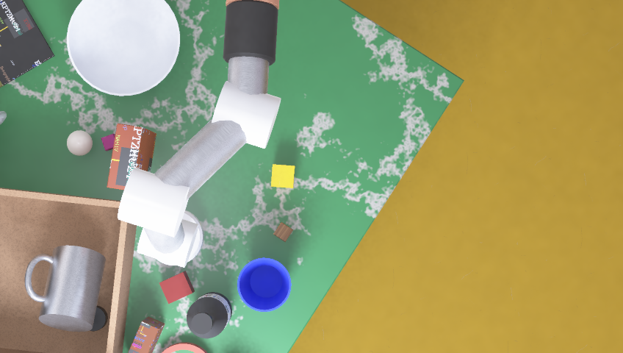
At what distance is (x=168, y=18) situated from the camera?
2.182 m

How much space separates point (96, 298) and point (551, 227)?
3.536ft

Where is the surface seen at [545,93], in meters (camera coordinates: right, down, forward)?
(0.475, -0.169, 2.835)

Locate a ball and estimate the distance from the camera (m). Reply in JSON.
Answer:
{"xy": [79, 143], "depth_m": 2.167}

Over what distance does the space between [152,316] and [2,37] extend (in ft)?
1.639

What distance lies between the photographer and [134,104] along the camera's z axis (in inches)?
86.93

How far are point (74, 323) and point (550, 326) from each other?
1105 millimetres

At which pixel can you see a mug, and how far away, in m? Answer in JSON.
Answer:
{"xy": [69, 287], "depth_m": 2.098}

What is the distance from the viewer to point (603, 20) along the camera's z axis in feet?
9.310

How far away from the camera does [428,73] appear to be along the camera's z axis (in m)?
2.209

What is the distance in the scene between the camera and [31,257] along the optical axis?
2200 mm

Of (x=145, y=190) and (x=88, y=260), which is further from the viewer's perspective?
(x=88, y=260)

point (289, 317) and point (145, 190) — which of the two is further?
point (289, 317)

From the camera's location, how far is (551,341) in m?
2.825

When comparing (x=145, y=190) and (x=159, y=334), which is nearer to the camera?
(x=145, y=190)

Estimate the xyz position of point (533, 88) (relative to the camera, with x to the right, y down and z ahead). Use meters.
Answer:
(0.450, -0.178, 2.835)

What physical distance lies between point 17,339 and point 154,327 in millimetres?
242

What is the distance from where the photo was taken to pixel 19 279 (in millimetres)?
2200

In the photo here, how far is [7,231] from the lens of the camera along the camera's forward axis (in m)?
2.201
